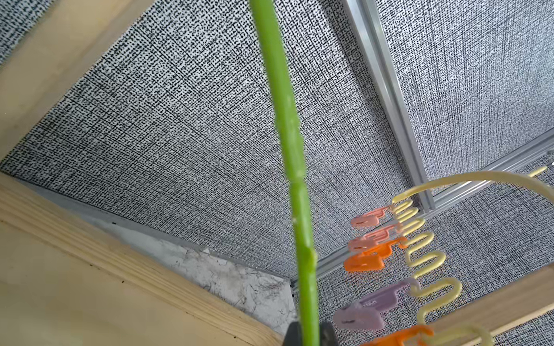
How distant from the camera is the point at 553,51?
17.42 inches

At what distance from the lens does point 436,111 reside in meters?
0.49

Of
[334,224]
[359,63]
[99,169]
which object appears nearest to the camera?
[359,63]

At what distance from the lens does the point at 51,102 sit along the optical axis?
0.16 metres

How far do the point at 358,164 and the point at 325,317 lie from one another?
46.2 centimetres

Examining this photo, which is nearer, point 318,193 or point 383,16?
point 383,16

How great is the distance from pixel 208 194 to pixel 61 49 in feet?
1.30

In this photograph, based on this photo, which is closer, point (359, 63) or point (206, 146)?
point (359, 63)

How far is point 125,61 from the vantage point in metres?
0.34

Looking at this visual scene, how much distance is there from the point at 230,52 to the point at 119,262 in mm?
304

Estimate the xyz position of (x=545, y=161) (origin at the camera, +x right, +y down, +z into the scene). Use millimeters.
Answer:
(704, -30, 617)

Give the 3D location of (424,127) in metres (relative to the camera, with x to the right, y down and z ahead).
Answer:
(0.304, -0.087, 0.516)

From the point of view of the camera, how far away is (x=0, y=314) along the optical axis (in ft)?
0.94

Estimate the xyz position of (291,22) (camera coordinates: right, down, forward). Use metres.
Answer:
(0.021, -0.178, 0.342)

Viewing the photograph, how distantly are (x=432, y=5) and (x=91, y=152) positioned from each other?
51.3 cm

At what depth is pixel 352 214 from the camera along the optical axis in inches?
27.16

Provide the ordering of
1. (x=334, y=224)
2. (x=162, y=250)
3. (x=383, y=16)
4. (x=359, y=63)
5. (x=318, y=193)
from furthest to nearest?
(x=334, y=224), (x=318, y=193), (x=162, y=250), (x=359, y=63), (x=383, y=16)

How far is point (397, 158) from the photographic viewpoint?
1.870 feet

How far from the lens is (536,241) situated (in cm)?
55.4

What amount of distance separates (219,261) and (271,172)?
0.23m

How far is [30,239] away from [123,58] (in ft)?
0.73

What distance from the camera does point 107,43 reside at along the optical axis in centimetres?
14.7
